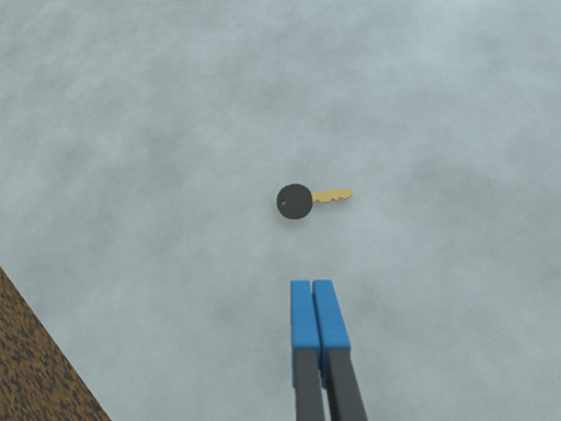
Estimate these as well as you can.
estimated depth of the key seen at (305,200): 18.0 cm
distant one of point (399,227), point (140,173): point (140,173)
camera range to point (536,374): 13.6 cm
depth diff point (209,14) - point (135,238): 5.6 cm
point (148,227) depth estimate: 19.7 cm
